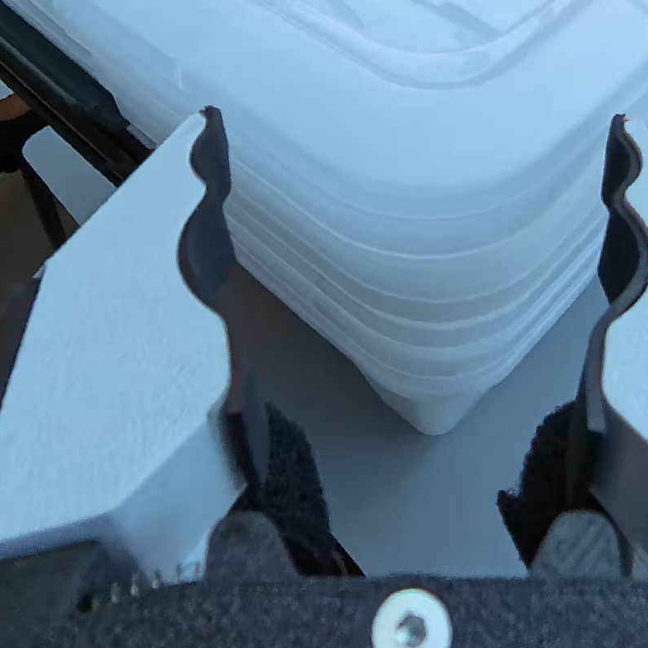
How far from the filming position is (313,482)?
0.55m

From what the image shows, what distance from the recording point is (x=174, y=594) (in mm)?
60

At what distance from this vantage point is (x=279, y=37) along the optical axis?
6.05 inches

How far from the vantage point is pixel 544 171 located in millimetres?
135

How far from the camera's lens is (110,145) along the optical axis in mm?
238
